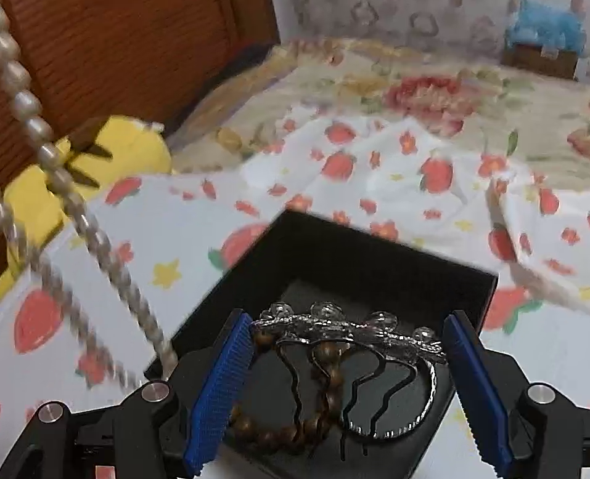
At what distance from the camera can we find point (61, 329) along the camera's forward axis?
27.6 cm

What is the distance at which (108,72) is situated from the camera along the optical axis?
82.0 cm

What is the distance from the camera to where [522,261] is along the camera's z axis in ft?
1.531

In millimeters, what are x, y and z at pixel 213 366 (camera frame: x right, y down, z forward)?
(-21, 32, 91)

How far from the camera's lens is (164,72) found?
38.21 inches

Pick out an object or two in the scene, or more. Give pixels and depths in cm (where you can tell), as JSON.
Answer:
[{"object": "open black box", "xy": [388, 265], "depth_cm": 19.6}, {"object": "silver hair comb", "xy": [326, 311]}, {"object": "brown bead bracelet", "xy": [258, 431]}]

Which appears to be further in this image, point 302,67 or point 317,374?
point 302,67

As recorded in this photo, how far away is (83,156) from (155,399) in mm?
677

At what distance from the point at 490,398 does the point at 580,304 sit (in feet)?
1.364

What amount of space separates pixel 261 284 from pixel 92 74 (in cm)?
86.0

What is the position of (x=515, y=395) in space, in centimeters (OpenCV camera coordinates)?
(4.8, 3.6, 7.0)

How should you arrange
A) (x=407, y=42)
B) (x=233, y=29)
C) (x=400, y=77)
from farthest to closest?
(x=407, y=42)
(x=233, y=29)
(x=400, y=77)

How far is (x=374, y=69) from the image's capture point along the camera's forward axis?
3.587 feet

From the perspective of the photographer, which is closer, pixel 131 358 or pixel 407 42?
pixel 131 358

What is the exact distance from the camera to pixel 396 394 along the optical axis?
0.184 metres

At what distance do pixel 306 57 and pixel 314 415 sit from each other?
1190 mm

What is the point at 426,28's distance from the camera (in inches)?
64.46

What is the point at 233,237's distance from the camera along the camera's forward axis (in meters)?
0.301
